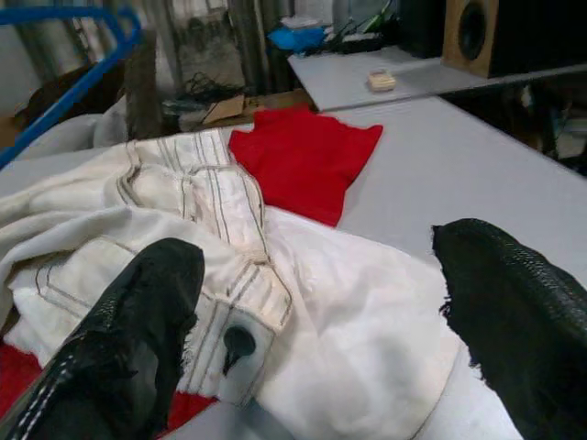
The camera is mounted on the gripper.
Which is at a greater distance from the camera, point (359, 113) or point (389, 273)?
A) point (389, 273)
B) point (359, 113)
=> B)
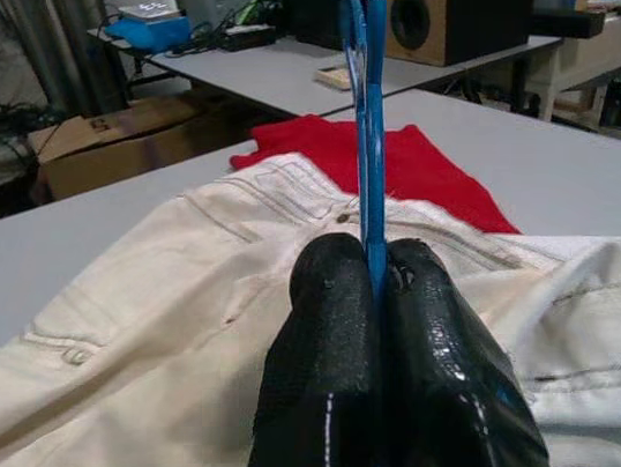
Which is at a greater distance from the camera, point (485, 229) or point (481, 64)?
A) point (485, 229)
B) point (481, 64)
=> B)
